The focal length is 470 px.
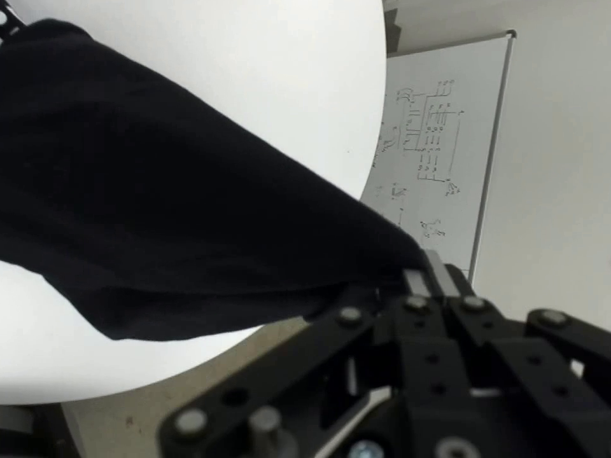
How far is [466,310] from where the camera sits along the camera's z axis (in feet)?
0.410

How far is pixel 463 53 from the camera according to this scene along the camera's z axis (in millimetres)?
1547

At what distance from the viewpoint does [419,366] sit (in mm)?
94

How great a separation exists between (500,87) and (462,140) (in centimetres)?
19.8

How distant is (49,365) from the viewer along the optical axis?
56.1cm

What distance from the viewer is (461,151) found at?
59.97 inches

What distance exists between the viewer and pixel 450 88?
1.575 meters

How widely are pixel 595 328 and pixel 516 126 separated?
55.90 inches

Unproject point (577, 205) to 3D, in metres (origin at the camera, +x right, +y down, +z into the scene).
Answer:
(0.729, -0.062, 1.213)

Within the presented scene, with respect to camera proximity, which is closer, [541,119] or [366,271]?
[366,271]

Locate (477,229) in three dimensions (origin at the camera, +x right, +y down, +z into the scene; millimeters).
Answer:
(543, 3, 1451)

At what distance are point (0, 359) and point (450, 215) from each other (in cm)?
130.5

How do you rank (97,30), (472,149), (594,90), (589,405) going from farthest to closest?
(472,149), (594,90), (97,30), (589,405)

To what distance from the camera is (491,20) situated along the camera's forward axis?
4.836ft

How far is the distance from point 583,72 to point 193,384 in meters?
1.466

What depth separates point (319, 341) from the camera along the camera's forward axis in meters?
0.110

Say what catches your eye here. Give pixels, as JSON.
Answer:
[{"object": "shirt", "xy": [163, 184]}]

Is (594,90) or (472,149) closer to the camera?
(594,90)
